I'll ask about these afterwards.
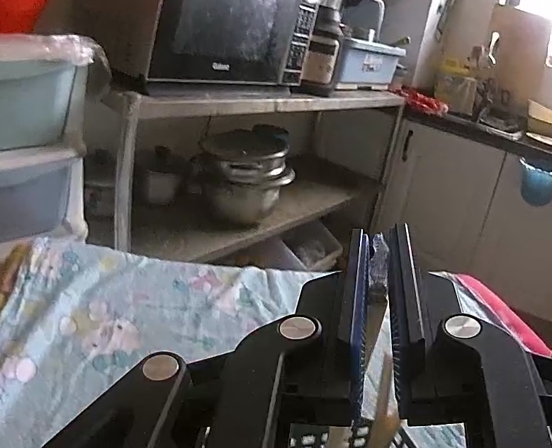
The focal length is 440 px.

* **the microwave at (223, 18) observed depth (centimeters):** 78.4
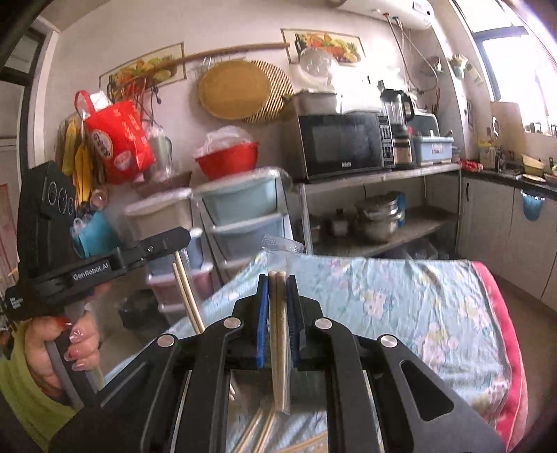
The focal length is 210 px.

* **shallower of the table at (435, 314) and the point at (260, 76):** table at (435, 314)
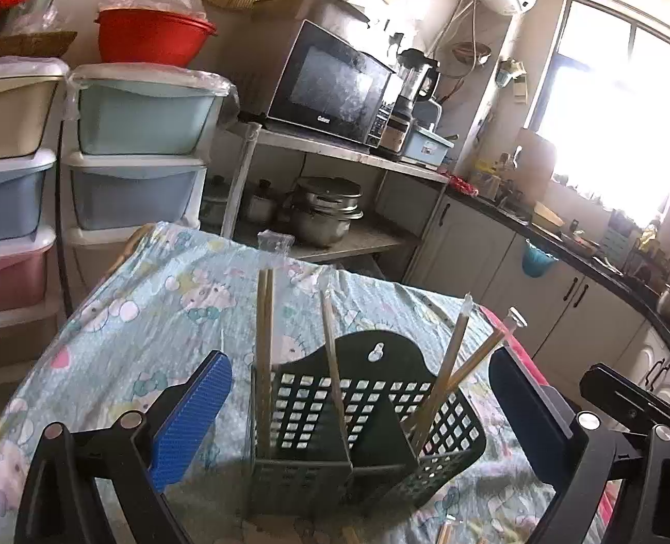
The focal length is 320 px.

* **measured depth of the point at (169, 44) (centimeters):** 43.2
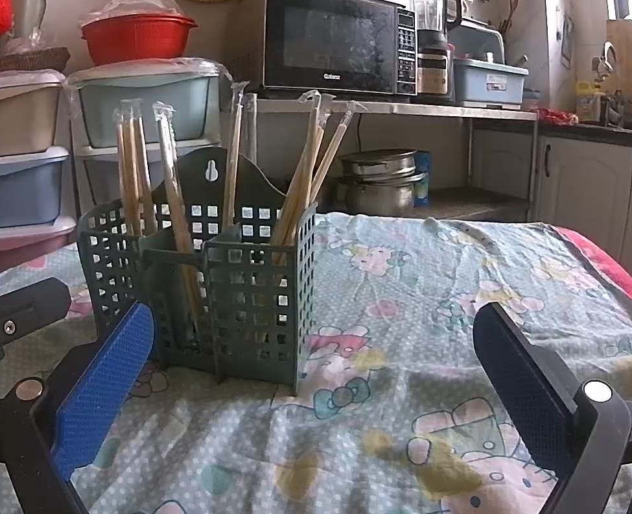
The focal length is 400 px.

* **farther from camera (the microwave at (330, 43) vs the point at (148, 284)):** microwave at (330, 43)
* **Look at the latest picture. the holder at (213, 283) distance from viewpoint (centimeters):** 25.5
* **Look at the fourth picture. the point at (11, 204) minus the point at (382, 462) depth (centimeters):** 48.4
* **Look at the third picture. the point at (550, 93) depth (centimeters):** 154.5
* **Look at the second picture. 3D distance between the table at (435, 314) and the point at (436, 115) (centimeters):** 164.9
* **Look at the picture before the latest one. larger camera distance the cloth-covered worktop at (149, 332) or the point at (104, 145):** point at (104, 145)
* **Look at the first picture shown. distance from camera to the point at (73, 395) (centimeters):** 41.0
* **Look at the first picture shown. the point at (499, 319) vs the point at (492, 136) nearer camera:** point at (499, 319)
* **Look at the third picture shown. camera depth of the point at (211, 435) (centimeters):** 25.5
